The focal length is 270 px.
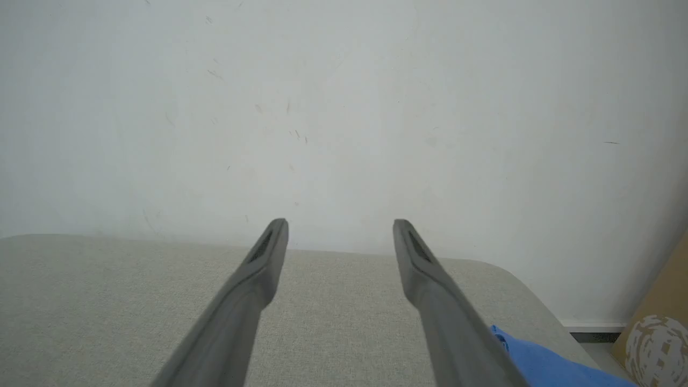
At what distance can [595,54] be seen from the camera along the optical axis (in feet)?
1.56

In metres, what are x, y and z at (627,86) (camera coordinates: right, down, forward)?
(0.557, -0.248, 0.491)

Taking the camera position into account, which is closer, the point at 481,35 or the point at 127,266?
the point at 127,266

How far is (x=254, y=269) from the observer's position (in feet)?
0.27

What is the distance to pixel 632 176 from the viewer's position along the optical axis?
55.4cm

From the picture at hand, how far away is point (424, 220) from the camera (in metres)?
0.62

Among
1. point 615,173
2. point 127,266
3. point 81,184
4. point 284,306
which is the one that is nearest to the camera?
point 284,306

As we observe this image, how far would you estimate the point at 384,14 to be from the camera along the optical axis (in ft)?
1.56

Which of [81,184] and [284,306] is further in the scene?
[81,184]

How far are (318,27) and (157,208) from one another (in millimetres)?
569

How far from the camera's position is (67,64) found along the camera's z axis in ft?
1.77

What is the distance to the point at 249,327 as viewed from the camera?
7.3 centimetres

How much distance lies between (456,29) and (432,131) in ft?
0.60

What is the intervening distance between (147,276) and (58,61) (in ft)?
1.79

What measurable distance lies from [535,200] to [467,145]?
0.686 ft

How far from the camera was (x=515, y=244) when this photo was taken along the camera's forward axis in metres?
0.63

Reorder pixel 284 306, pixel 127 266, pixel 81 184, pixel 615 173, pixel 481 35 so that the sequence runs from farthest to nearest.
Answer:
pixel 81 184, pixel 615 173, pixel 481 35, pixel 127 266, pixel 284 306

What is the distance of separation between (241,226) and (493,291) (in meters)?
0.56

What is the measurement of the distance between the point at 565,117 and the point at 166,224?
948 millimetres

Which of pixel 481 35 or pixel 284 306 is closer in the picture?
pixel 284 306

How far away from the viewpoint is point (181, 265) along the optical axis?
17.29 inches

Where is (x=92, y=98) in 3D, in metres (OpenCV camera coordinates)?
(-0.558, -0.253, 0.565)

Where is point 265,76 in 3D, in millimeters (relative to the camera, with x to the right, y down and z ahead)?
(-158, -272, 526)
